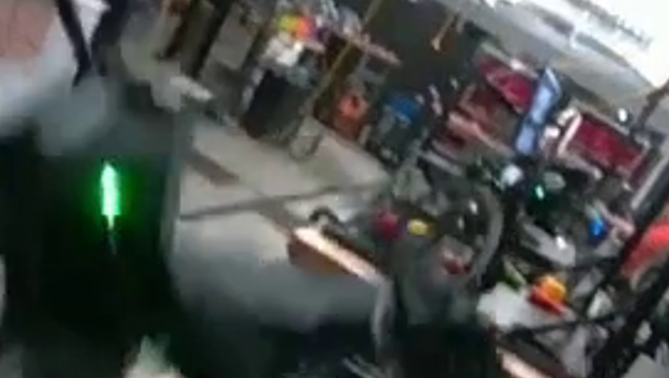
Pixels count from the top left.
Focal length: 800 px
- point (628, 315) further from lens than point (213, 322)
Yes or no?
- Yes.
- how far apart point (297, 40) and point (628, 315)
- Roughly 405.6 cm.
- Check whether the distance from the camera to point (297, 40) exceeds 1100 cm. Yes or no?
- No.
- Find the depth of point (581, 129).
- Roughly 490.8 cm.
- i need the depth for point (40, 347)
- Roughly 29.0 cm.
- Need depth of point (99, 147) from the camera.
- Roughly 28.4 cm.
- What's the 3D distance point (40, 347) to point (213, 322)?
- Roughly 7.2 cm.
